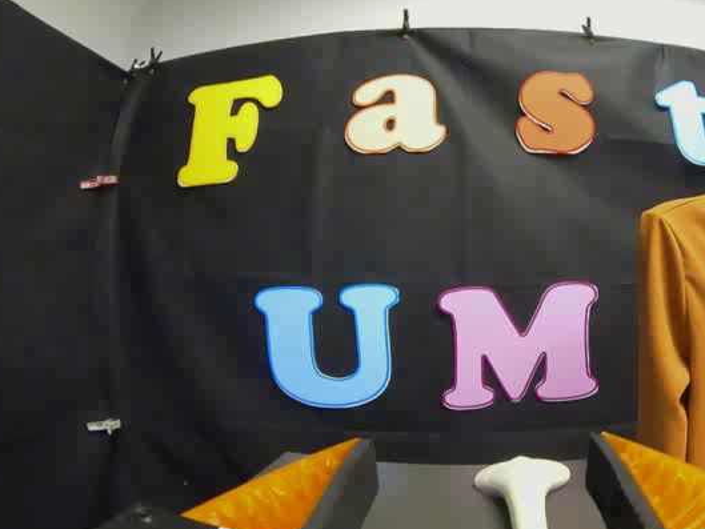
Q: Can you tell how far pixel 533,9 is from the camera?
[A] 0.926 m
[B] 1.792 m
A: A
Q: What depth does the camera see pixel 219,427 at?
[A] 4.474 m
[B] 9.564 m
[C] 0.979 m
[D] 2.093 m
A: C
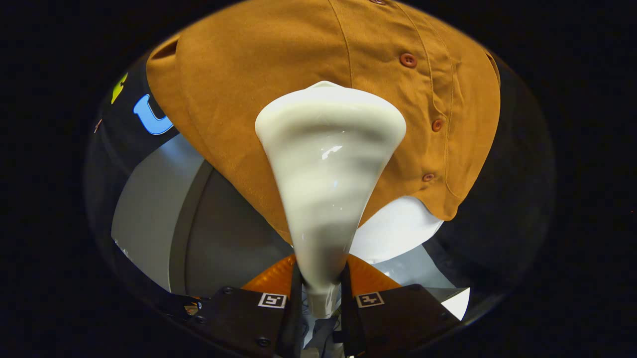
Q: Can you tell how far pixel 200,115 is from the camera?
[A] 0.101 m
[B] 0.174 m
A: A
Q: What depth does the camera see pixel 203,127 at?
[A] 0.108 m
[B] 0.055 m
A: A
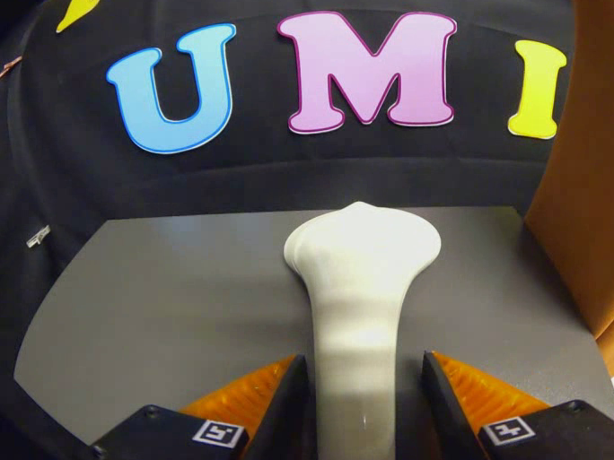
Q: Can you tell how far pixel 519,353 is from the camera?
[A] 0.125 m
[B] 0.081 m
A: A
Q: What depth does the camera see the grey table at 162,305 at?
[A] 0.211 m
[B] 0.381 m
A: A
